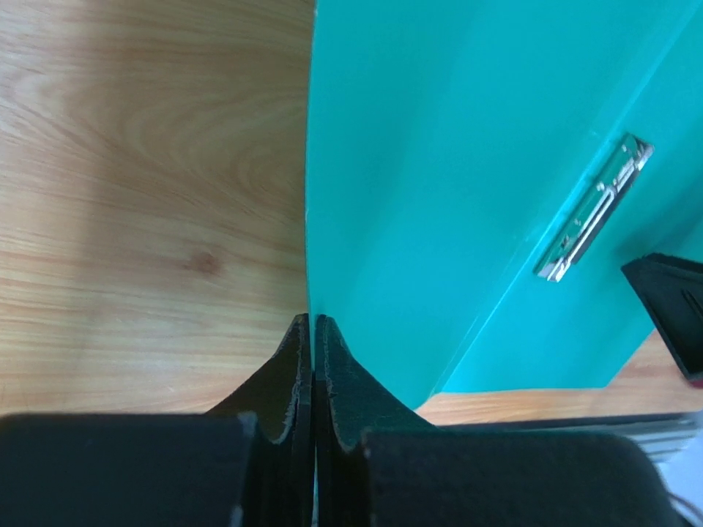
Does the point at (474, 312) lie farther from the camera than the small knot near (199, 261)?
yep
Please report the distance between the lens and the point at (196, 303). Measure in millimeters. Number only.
220
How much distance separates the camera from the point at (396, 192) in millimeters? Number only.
232
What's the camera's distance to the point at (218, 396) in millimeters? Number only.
260
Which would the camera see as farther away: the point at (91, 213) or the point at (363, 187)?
point at (363, 187)
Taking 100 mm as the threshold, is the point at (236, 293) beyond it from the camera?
yep
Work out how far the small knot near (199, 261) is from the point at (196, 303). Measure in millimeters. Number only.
23
